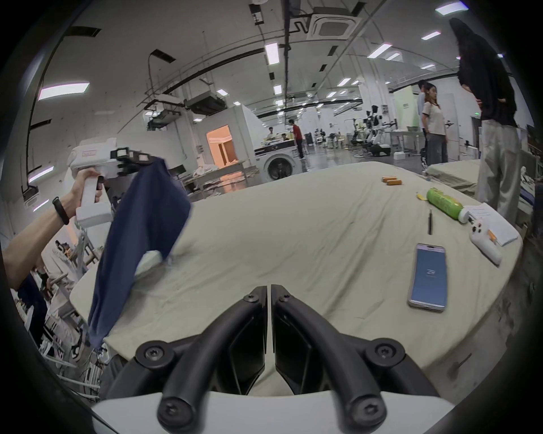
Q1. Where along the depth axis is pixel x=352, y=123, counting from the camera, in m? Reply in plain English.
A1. Close to 6.49 m.

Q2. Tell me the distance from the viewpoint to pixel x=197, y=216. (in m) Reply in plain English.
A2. Roughly 0.86 m from the viewpoint.

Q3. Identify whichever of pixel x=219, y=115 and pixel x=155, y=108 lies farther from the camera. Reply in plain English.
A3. I think pixel x=219, y=115.

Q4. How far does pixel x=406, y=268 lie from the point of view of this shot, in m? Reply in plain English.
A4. Pixel x=406, y=268 sits about 0.22 m away.

